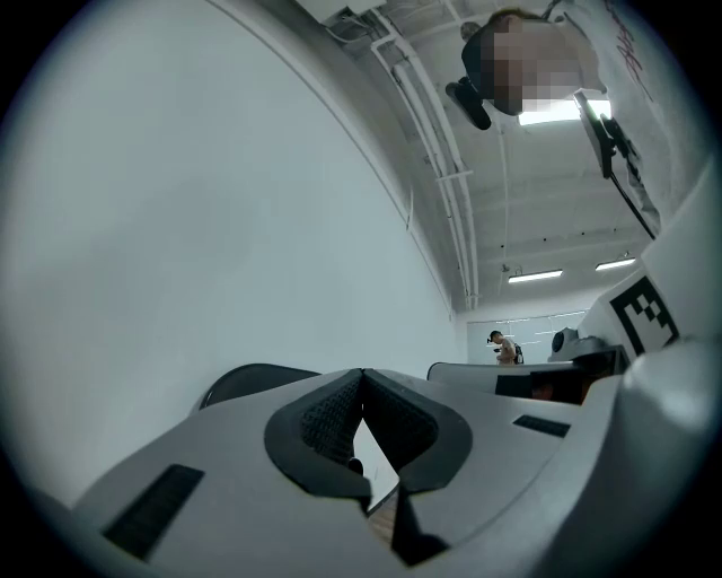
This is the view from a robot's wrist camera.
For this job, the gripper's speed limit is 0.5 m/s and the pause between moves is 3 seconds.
Query: What's the extra depth of the surface at x=446, y=245 beyond the spot at x=241, y=378 in feet? Tell me briefly.
Result: 9ft, approximately.
Query: How far is the surface at x=436, y=324 located from the spot at x=241, y=378 in feet? Tell me briefly.
Result: ~6ft
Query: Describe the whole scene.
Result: A wide fisheye view looks past a pale gripper with dark fingers toward a large, plain white wall and a ceiling with pipes and bright strip lights. A person with a pixelated face is close by at the upper right, and another person stands in the background. A black-and-white square marker is on a pale surface at the right.
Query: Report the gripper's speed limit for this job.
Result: The gripper's speed limit is 0.5 m/s.
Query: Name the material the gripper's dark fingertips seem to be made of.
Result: Rubber or soft plastic.
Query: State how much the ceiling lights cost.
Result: Can't tell from the photo.
